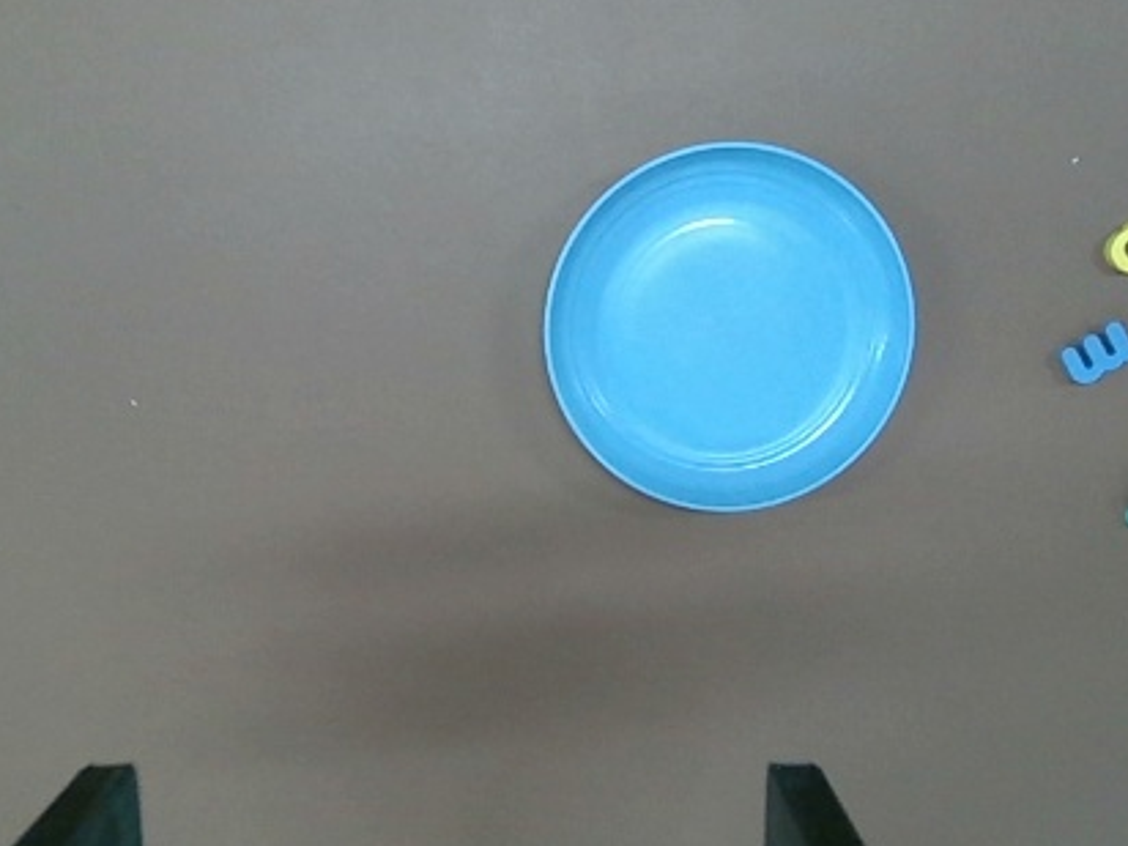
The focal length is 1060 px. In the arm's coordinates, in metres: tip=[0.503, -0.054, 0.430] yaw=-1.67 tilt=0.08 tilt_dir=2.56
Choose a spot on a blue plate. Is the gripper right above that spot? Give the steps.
Blue plate: pixel (729, 308)
Going straight down, the gripper lands at: (536, 371)
Error right in the image ≈ 0.106 m
Error up in the image ≈ 0.035 m
Image right, in the arm's axes = (cos(yaw), sin(yaw)) = (cos(-1.67), sin(-1.67)) = (-0.099, -0.995)
Image up, in the arm's axes = (-sin(yaw), cos(yaw)) = (0.995, -0.099)
Move = error right × image right + error up × image up = 0.106 × (-0.099, -0.995) + 0.035 × (0.995, -0.099) = (0.024, -0.109) m
Goal = tip + move = (0.503, -0.054) + (0.024, -0.109) = (0.527, -0.163) m
Distance to move = √(0.024² + (-0.109)²) = 0.112 m
Lined up (within 0.02 m)? 0.112 ≥ 0.02, so no
